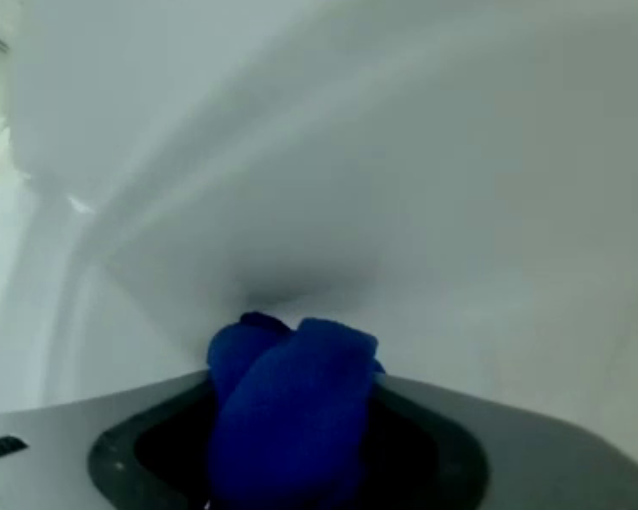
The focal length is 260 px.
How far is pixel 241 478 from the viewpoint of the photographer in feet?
0.220

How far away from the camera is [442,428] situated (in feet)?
0.213

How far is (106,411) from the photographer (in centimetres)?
5.6

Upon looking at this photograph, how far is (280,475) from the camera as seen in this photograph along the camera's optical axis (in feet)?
0.221

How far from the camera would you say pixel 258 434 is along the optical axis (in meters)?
0.073

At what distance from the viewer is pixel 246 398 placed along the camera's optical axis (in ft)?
0.256

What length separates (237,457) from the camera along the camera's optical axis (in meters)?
0.070

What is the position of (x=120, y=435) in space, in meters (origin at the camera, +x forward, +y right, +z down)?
(0.049, -0.052, 0.051)

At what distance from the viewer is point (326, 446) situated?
2.93 inches

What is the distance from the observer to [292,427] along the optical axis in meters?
0.075
